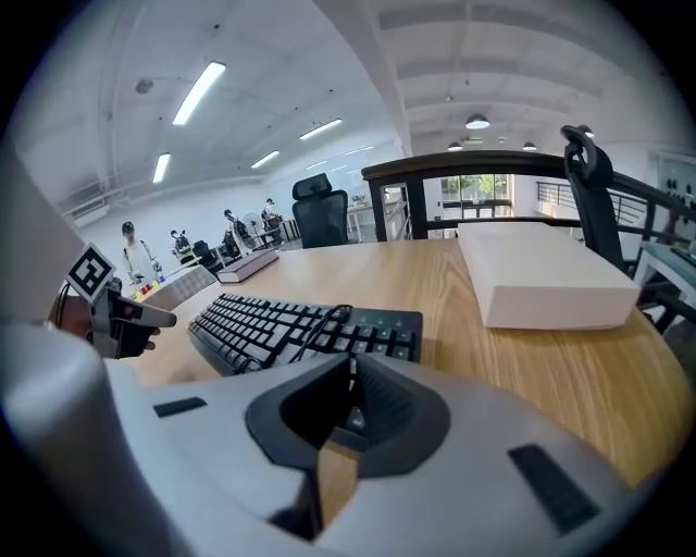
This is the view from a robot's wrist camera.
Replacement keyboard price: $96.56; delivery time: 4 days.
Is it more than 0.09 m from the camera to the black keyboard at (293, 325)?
yes
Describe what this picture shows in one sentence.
A wide-angle view over a gripper shows a wooden desk with a black keyboard, a white box and a book in a bright, white-walled room with office chairs and people or robot-like figures in the background.
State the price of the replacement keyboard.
The replacement keyboard costs $96.56.
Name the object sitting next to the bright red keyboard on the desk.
The keyboard is black, not red.
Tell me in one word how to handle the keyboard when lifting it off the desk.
Gently
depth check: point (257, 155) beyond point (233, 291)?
yes
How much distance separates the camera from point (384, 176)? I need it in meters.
0.52 m
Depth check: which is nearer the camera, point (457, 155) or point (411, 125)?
point (457, 155)
